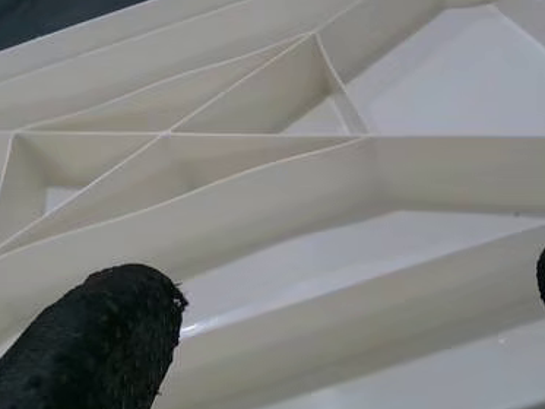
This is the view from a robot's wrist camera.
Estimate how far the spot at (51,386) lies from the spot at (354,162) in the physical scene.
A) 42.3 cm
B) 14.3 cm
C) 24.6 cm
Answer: B) 14.3 cm
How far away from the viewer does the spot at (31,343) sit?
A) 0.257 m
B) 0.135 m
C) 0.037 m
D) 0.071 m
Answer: D) 0.071 m
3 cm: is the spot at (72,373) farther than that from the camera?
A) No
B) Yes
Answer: B) Yes
